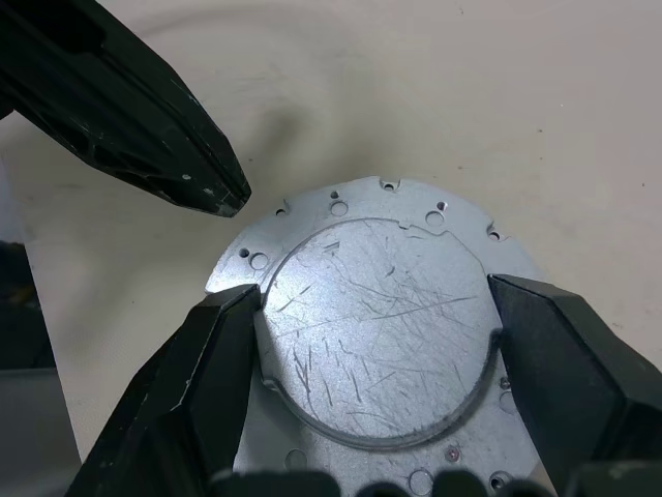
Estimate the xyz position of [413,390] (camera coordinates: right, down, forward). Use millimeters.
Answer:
(19, 31, 88)

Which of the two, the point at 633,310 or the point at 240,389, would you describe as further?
the point at 633,310

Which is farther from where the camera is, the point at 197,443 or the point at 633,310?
the point at 633,310

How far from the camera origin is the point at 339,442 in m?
0.086

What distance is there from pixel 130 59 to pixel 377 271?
74mm

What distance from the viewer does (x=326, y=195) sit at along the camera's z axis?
0.113m

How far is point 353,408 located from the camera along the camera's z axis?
87mm

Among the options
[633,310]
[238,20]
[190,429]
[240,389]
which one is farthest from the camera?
[238,20]

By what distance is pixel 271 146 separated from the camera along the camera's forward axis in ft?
0.544

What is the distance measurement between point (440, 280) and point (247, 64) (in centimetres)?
14.0

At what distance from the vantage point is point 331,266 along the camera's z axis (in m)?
0.103

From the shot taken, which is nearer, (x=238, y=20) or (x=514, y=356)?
(x=514, y=356)

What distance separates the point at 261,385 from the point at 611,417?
6.7cm

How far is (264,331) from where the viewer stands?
0.317 ft

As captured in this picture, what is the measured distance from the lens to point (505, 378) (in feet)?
0.298

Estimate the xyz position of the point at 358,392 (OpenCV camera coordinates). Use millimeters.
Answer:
(7, 32, 88)

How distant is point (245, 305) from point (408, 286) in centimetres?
3.9

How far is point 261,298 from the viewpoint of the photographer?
101 mm

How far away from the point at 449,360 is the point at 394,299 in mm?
18

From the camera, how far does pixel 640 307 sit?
135 millimetres

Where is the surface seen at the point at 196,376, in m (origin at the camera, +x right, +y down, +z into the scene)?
(-0.021, 0.021, 0.065)

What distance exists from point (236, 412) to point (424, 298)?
0.049 metres

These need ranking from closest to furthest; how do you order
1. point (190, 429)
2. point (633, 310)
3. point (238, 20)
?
point (190, 429) → point (633, 310) → point (238, 20)
